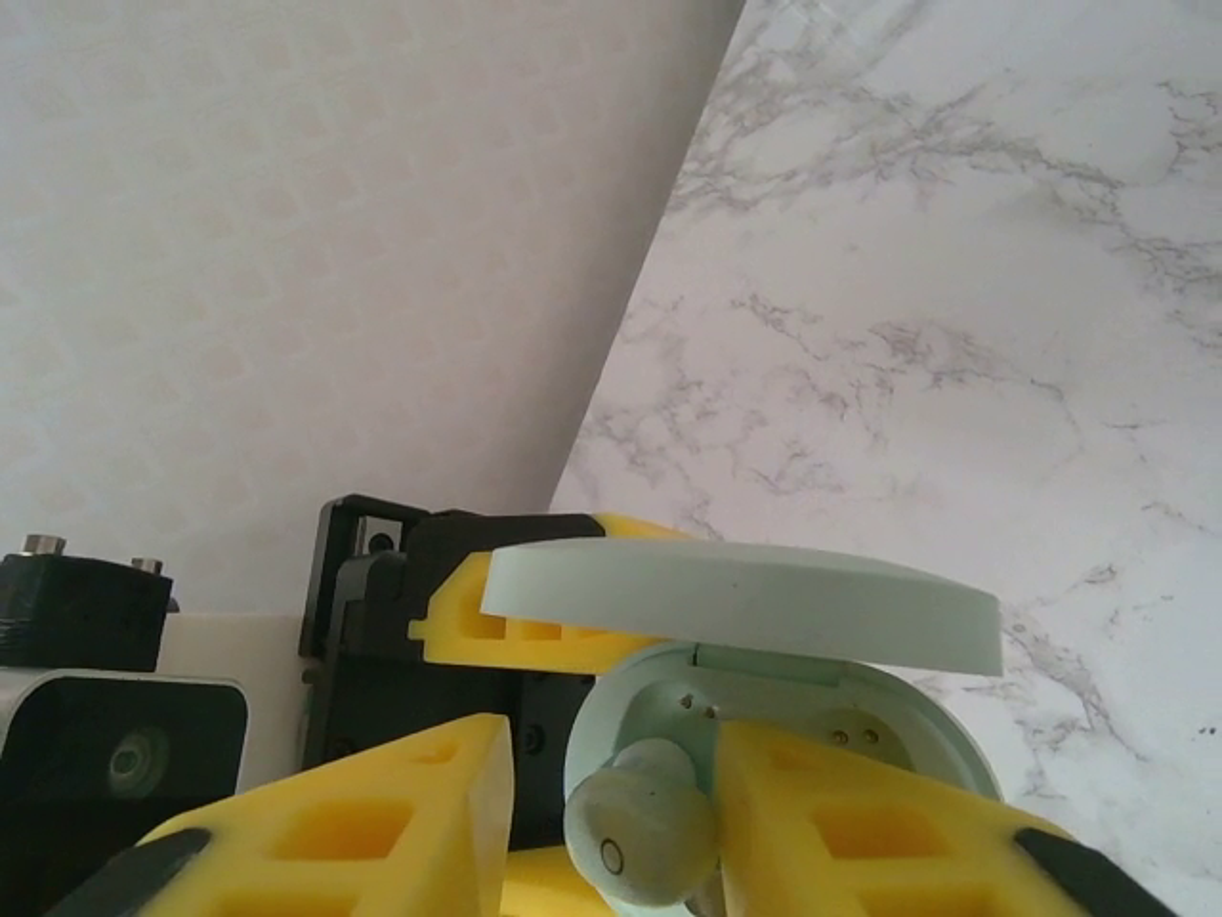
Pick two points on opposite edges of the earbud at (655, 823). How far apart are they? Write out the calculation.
Physical span ≈ 1.7 cm
Endpoints: (573, 861), (707, 801)
Span in pixels = √((707 − 573)² + (861 − 801)²) = 147 px
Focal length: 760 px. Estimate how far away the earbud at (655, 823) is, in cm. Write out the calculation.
Depth = focal length × physical span ÷ span in pixels = 760 × 1.7 ÷ 147 = 8.8 cm
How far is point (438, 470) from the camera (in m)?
0.72
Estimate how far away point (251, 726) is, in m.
0.14
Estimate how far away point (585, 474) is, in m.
0.69
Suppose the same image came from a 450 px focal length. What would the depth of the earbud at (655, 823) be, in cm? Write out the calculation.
Depth = focal length × physical span ÷ span in pixels = 450 × 1.7 ÷ 147 = 5.2 cm
